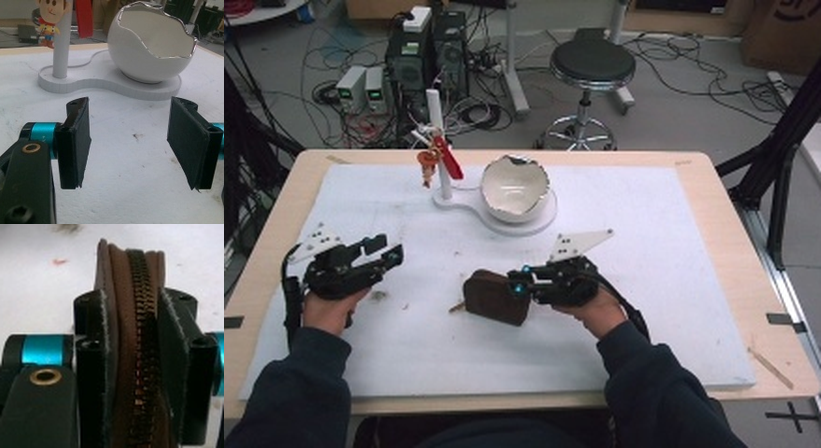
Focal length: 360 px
The pouch at pixel column 134, row 392 has a depth from the camera of 4.2 inches.
The segment joining the point at column 96, row 430 and the pouch at pixel column 134, row 392 has a length of 0.8 inches.
Seen from the camera, the point at column 152, row 447 lies at a depth of 4.1 inches.
The straight-line distance between the point at column 4, row 266 and the point at column 92, row 397 is 9.3 inches.
